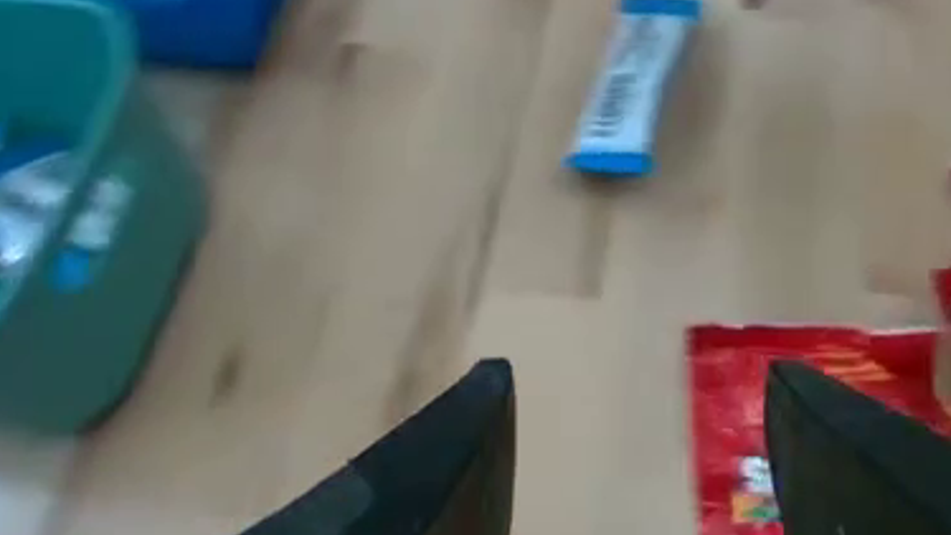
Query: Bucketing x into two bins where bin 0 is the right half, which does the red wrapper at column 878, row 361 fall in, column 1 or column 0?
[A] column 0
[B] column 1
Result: [A] column 0
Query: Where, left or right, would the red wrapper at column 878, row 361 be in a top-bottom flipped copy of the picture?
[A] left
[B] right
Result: [B] right
